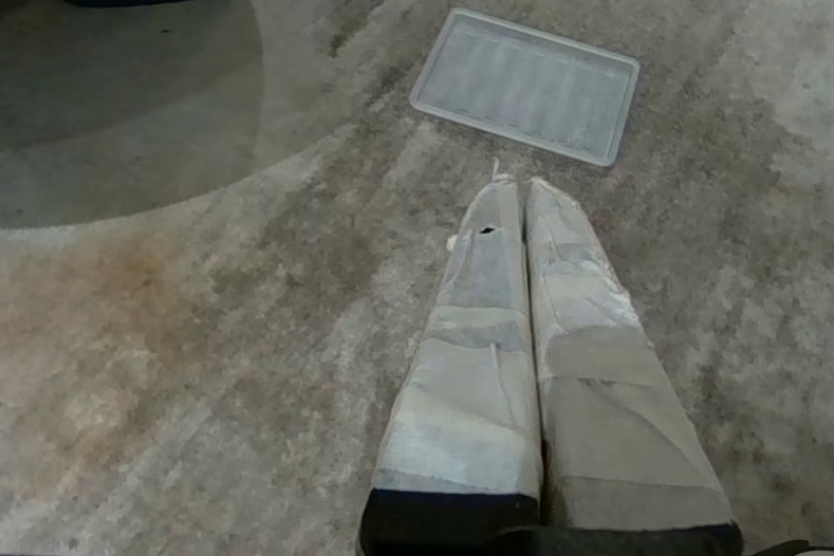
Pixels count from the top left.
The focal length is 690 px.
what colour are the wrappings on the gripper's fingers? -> off-white and greyish
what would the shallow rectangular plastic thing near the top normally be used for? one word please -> storage
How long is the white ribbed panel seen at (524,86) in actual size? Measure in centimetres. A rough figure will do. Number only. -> 27
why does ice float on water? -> ice is less dense than liquid water, so it floats.
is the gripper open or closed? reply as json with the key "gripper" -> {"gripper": "closed"}
